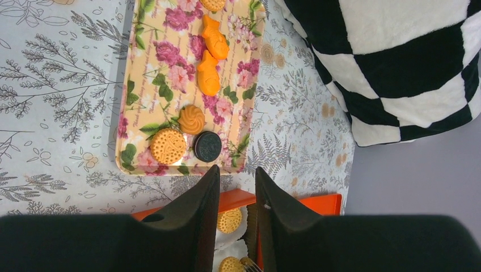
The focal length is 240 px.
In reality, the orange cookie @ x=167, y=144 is 47 mm wide.
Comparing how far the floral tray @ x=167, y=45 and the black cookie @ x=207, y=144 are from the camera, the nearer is the floral tray.
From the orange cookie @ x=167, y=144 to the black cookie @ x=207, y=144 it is 64 mm.
